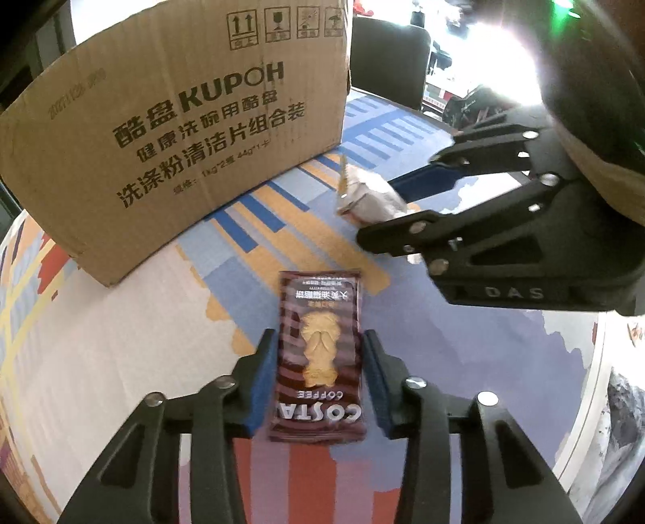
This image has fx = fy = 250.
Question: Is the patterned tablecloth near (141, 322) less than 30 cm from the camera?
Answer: yes

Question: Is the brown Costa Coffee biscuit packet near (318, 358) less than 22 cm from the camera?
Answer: yes

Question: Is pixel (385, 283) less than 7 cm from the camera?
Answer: no

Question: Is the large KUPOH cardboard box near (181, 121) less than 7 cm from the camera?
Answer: no

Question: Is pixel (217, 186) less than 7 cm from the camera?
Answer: no

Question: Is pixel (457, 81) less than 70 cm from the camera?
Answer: no

